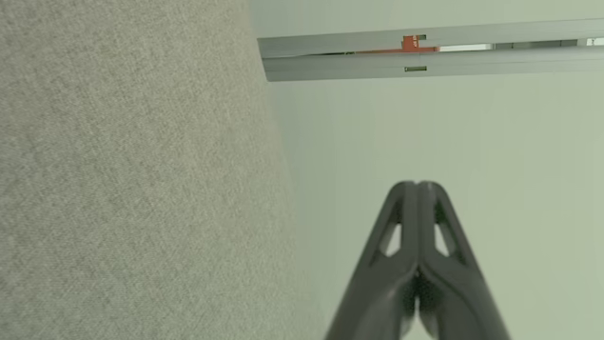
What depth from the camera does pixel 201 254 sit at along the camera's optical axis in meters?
0.29

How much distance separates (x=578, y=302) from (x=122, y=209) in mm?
988

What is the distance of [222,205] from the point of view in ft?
1.03

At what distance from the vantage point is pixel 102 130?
0.721ft

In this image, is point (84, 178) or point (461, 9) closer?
point (84, 178)

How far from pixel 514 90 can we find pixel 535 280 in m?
0.44

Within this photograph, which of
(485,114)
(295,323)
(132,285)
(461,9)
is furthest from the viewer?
(485,114)

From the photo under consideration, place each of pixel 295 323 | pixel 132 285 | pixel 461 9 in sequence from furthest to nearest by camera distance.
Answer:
pixel 461 9, pixel 295 323, pixel 132 285

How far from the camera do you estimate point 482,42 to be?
2.162 feet

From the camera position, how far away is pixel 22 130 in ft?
0.60

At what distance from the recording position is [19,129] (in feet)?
0.60

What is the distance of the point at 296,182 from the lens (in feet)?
2.92

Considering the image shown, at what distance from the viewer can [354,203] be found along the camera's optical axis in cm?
88.2

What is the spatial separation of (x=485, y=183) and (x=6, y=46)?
75.1 centimetres

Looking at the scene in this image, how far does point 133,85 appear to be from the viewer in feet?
0.79

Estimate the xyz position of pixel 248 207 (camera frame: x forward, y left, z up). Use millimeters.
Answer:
(353, 37, -27)

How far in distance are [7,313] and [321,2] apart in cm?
60.3

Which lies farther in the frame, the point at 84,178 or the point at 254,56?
the point at 254,56

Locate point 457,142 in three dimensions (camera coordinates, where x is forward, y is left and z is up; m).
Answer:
(0.760, -0.262, 0.048)

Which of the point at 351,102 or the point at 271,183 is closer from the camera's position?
the point at 271,183

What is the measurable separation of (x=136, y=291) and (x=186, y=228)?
0.05 m

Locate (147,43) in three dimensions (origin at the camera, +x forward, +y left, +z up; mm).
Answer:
(250, 74, 63)

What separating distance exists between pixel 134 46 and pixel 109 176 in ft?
0.21
